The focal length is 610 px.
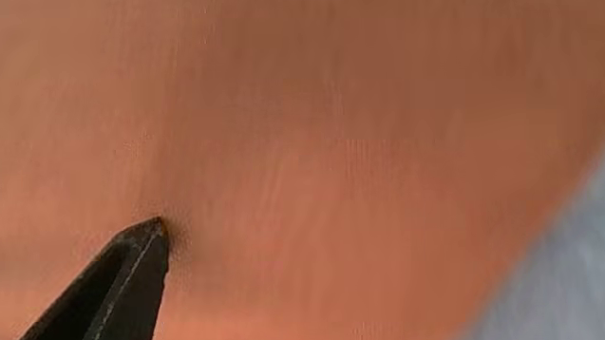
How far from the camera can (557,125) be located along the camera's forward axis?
0.168 metres

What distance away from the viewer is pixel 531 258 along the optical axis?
0.598ft

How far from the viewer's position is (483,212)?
0.592ft

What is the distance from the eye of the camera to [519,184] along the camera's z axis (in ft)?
0.580

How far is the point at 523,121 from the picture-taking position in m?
0.168

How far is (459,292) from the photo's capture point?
0.622 feet
